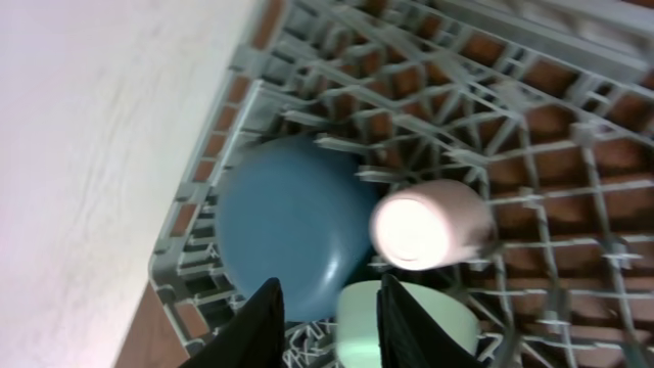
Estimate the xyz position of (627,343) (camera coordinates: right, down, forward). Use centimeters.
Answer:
(21.8, 11.6, 23.6)

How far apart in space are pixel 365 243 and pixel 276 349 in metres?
0.20

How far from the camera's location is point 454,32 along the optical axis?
30.8cm

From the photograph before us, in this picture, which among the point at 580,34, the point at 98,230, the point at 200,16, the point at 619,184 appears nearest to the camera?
the point at 580,34

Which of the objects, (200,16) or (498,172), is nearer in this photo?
(498,172)

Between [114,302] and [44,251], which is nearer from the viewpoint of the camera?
[44,251]

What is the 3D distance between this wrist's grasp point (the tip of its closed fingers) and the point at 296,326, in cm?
34.7

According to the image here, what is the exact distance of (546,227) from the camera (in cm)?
26.6

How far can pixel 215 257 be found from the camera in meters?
0.52

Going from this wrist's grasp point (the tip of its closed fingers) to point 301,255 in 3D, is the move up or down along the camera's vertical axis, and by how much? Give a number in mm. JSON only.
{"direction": "down", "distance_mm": 31}

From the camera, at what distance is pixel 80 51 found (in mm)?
382

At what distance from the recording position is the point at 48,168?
0.43m

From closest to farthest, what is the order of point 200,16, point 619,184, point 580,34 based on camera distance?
point 580,34
point 619,184
point 200,16

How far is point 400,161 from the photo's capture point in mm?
330

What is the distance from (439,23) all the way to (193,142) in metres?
0.42

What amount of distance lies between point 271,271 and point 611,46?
0.31 meters

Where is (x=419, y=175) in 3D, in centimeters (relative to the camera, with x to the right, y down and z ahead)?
(9.1, -0.7, 31.7)

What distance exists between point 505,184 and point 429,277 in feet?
0.36

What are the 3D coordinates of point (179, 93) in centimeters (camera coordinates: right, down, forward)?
(-21.5, -13.3, 49.2)

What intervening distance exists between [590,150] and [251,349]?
288 millimetres

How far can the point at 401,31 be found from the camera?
0.34 meters

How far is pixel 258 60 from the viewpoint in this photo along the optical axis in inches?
15.40

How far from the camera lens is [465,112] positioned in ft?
0.98

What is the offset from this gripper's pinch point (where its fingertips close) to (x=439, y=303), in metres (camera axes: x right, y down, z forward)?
(0.083, 0.051, 0.140)

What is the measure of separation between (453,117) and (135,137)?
17.21 inches

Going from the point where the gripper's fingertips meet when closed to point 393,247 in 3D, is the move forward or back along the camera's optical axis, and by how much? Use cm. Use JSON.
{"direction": "forward", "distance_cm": 14.9}
